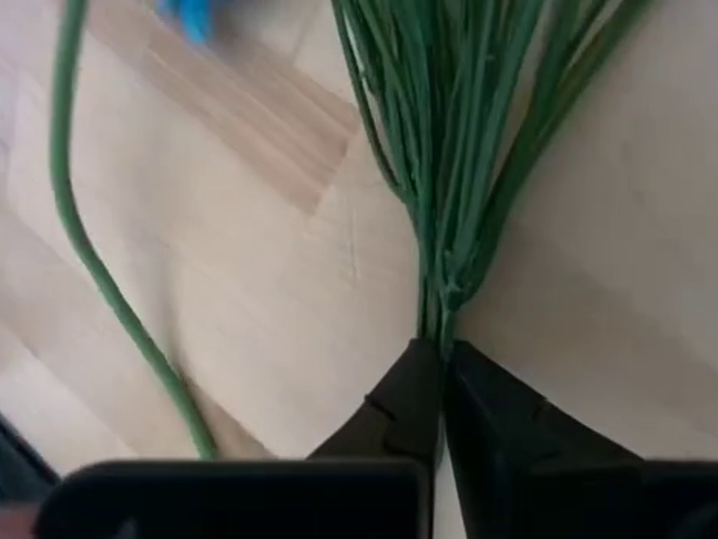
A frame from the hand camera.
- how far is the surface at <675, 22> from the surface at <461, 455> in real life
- Just about 76 mm.
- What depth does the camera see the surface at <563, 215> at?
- That's 83 mm.
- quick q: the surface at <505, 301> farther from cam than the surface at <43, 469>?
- nope
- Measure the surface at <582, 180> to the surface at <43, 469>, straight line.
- Roughly 164 mm in a straight line.
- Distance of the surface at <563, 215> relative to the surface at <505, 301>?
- Best guess: 19 mm.
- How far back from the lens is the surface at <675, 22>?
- Roughly 70 mm.
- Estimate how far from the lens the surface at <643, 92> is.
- That's 75 mm.
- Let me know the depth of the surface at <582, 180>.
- The camera is 81 mm from the surface at <582, 180>.
